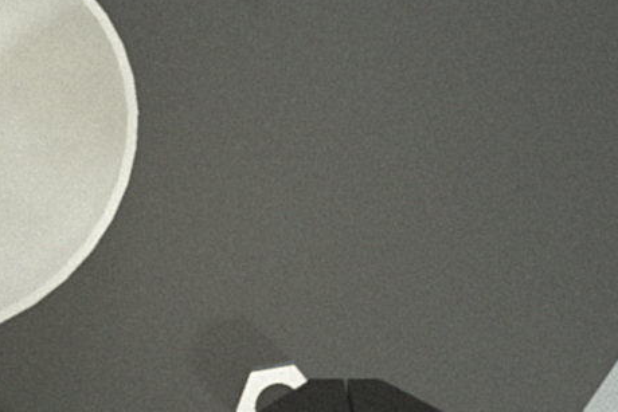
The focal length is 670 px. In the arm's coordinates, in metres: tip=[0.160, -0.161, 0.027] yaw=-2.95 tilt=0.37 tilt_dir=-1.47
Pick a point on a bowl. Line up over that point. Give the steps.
Bowl: at (28, 128)
Where the gripper would land: (308, 344)
Gap right in the picture ≈ -0.106 m
Gap up in the picture ≈ 0.079 m
Picture right, in the arm's axes = (cos(yaw), sin(yaw)) = (cos(-2.95), sin(-2.95)) = (-0.982, -0.190)
Picture up, in the arm's axes = (-sin(yaw), cos(yaw)) = (0.190, -0.982)
Move = gap right × picture right + gap up × picture up = -0.106 × (-0.982, -0.190) + 0.079 × (0.190, -0.982) = (0.119, -0.057) m
Goal = tip + move = (0.160, -0.161) + (0.119, -0.057) = (0.279, -0.218) m
Distance to move = √(0.119² + (-0.057)²) = 0.132 m
Lined up already (within 0.02 m)? 0.132 ≥ 0.02, so no
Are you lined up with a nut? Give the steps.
Nut: at (266, 377)
Where the gripper would land: (308, 344)
Gap right in the picture ≈ -0.015 m
Gap up in the picture ≈ -0.009 m
Picture right, in the arm's axes = (cos(yaw), sin(yaw)) = (cos(-2.95), sin(-2.95)) = (-0.982, -0.190)
Picture up, in the arm's axes = (-sin(yaw), cos(yaw)) = (0.190, -0.982)
Move = gap right × picture right + gap up × picture up = -0.015 × (-0.982, -0.190) + (-0.009) × (0.190, -0.982) = (0.013, 0.012) m
Goal = tip + move = (0.160, -0.161) + (0.013, 0.012) = (0.173, -0.149) m
Distance to move = √(0.013² + 0.012²) = 0.018 m
Lined up (within 0.02 m)? 0.018 < 0.02, so yes
